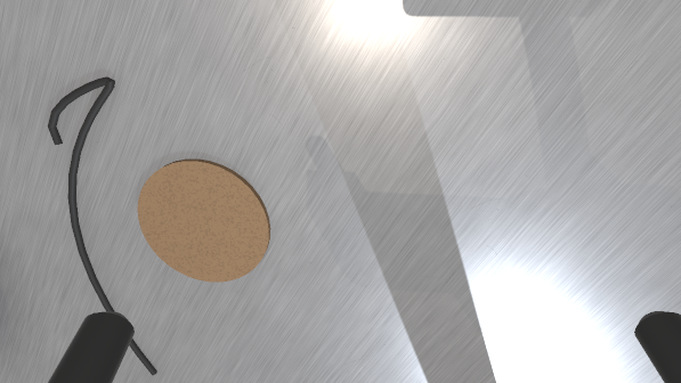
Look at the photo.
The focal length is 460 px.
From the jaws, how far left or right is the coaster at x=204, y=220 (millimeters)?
101 millimeters left.

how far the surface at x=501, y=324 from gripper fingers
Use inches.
9.1 inches.

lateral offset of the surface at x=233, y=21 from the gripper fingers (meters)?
0.069 meters left.

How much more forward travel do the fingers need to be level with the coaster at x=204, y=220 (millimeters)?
168 millimeters.

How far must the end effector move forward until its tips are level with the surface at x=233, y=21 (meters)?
0.191 meters.

